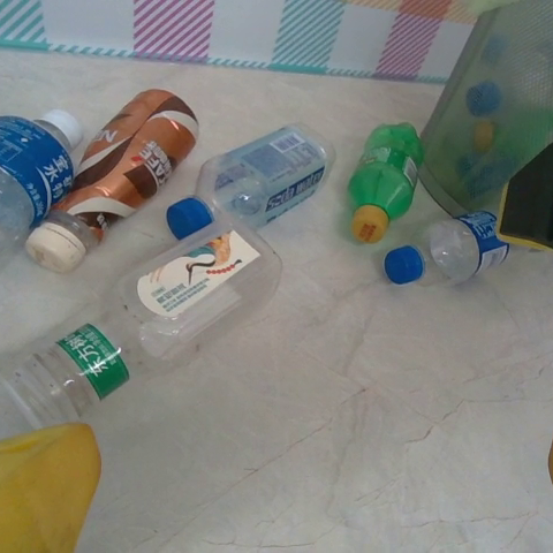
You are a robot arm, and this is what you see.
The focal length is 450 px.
<question>If a strip of tape covers one side edge of the picture far enough to hide the white cap at (55,248) but not the green bottle at (384,181), which edge is it on: right or left?</question>
<answer>left</answer>
<question>Plotting raw top-origin pixel (x, y) centers on a standard y-up chart, which point sits nearer the chart's top, the brown-labelled bottle at (130,160) or the white cap at (55,248)?</question>
<answer>the white cap</answer>
<question>After mirroring the image left-to-right, on which side of the gripper, left or right, would the white cap at (55,248) sit?</question>
<answer>right</answer>
<question>If you index the photo as a matrix with rows counted from the top, does the brown-labelled bottle at (130,160) sit in an earlier row than the white cap at (55,248)?</question>
<answer>yes</answer>
